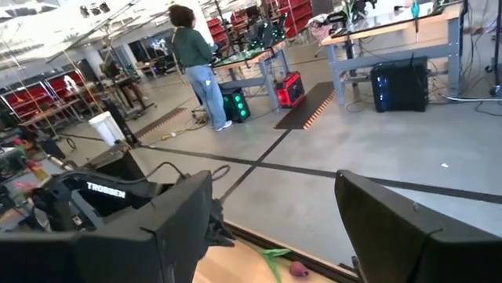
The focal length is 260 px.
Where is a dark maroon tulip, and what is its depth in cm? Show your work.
Pixel: (298, 270)
Endpoints: (288, 268), (308, 270)
Size in pixels = sqrt((308 - 288)**2 + (270 - 268)**2) = 20 px
Real size ~ 4.8 cm
Depth = focal length * real size / size in pixels = 260 * 4.8 / 20 = 62.4 cm
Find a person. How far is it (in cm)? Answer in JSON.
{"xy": [197, 55], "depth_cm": 314.8}
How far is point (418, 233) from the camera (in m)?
0.06
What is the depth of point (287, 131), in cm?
314.8
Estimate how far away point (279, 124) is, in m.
3.36
